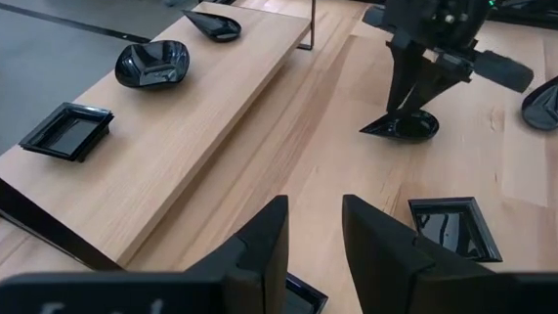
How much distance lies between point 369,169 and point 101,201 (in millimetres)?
263

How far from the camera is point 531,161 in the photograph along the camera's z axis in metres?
0.329

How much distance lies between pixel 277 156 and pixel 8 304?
1.072 feet

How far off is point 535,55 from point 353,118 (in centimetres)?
30.2

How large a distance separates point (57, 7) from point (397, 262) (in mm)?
3482

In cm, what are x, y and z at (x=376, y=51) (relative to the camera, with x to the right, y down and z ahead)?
(14.9, -16.1, 47.6)

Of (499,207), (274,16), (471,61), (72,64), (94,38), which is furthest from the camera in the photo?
(94,38)

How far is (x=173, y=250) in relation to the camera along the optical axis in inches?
11.70

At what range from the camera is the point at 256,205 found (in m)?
0.321

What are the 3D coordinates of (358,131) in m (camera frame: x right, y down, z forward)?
(0.095, -0.030, 0.374)

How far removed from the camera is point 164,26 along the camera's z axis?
2.335 m

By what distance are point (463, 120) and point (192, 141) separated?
31.6cm

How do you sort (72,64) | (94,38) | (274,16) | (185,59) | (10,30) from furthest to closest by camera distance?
1. (10,30)
2. (94,38)
3. (72,64)
4. (274,16)
5. (185,59)

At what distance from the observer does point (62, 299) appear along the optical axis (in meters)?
0.035

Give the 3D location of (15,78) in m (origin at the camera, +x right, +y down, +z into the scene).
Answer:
(-1.699, -0.504, 2.072)

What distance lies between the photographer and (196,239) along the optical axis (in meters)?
0.303

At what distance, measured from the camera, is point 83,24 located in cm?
245.0

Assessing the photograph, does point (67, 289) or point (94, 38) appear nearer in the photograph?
point (67, 289)

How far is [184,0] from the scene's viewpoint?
2.608 m

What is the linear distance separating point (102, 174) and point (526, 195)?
0.413 m

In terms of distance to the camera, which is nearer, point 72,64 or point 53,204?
point 53,204

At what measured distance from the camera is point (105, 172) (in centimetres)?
30.4
